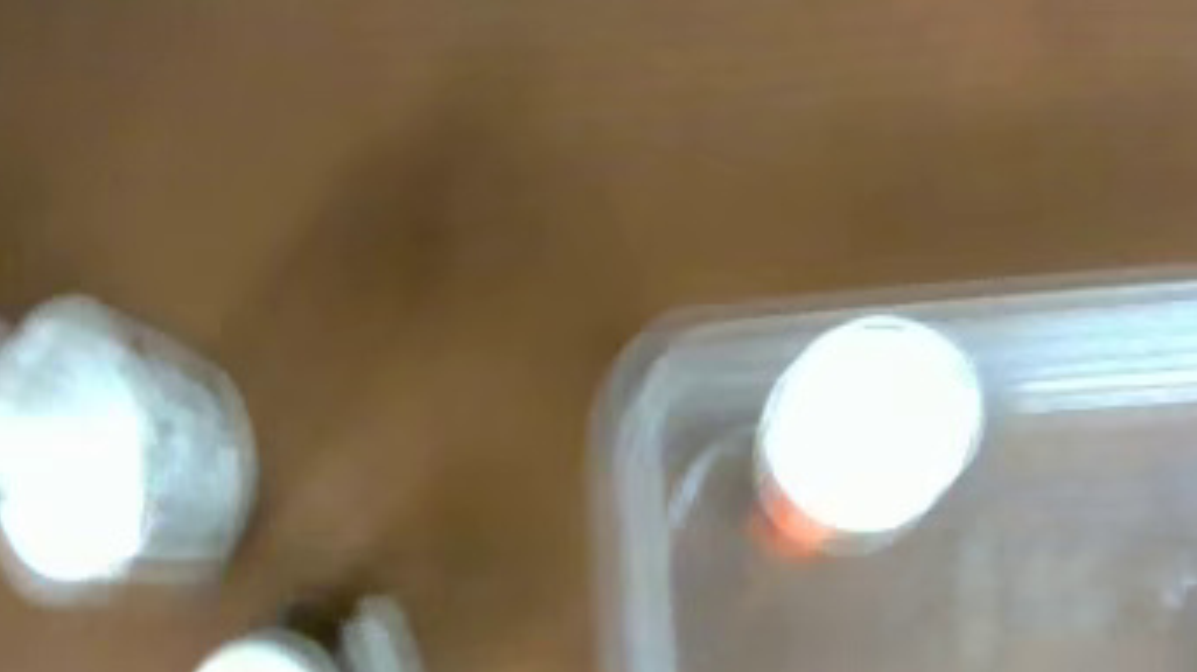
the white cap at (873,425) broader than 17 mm yes
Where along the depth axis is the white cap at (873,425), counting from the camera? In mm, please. about 206 mm
